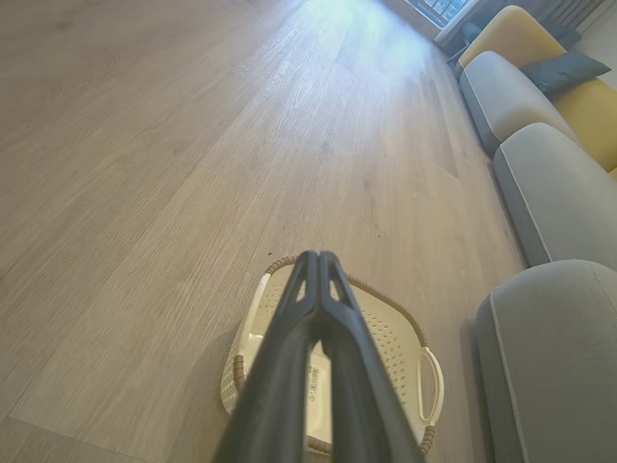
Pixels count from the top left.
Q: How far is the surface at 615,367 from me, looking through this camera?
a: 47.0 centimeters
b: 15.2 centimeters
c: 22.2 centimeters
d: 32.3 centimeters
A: a
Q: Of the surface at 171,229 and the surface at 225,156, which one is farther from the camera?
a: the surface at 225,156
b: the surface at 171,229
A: a
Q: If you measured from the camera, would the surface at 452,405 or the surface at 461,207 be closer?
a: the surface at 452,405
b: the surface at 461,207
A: a
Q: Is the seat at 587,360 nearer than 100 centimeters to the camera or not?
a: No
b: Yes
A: b
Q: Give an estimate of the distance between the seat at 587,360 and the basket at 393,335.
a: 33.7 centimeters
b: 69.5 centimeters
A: a
